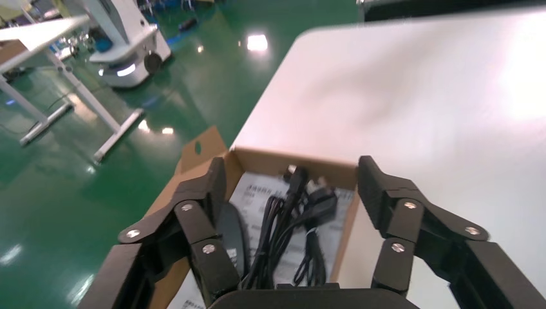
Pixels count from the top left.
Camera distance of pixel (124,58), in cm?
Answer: 209 centimetres
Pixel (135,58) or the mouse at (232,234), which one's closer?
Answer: the mouse at (232,234)
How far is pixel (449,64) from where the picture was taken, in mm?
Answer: 457 millimetres
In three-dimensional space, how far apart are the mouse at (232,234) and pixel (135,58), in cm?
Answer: 225 centimetres
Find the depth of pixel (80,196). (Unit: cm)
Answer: 153 centimetres
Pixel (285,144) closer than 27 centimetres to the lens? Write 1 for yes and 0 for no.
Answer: 0
